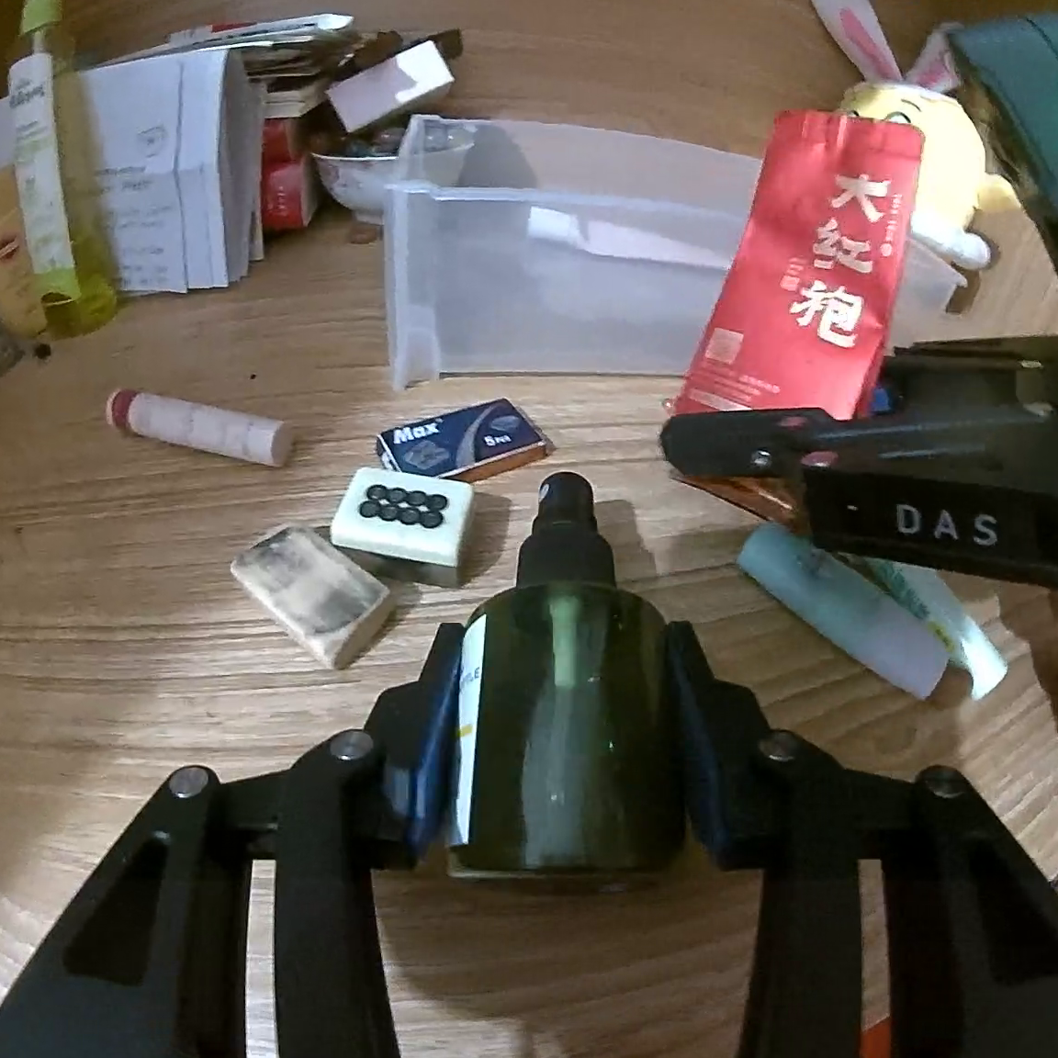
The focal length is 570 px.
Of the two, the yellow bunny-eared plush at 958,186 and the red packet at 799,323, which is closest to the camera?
The red packet
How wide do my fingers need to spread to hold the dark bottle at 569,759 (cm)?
3.5 cm
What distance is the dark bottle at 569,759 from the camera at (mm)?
79 mm
